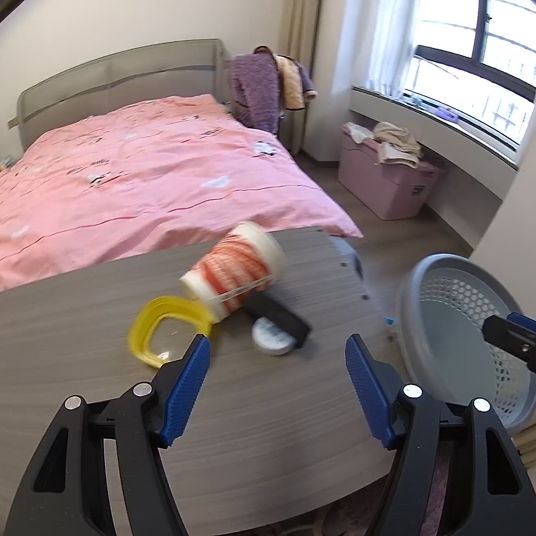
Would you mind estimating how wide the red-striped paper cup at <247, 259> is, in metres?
Best guess: 0.052 m.
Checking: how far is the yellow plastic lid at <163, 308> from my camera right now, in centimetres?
Roughly 23.4 cm from the viewpoint.
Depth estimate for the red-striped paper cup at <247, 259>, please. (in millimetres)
Estimated at 219 mm.
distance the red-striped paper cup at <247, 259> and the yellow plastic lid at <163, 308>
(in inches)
Just about 4.0 in.
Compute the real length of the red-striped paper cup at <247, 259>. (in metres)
My estimate is 0.084 m.
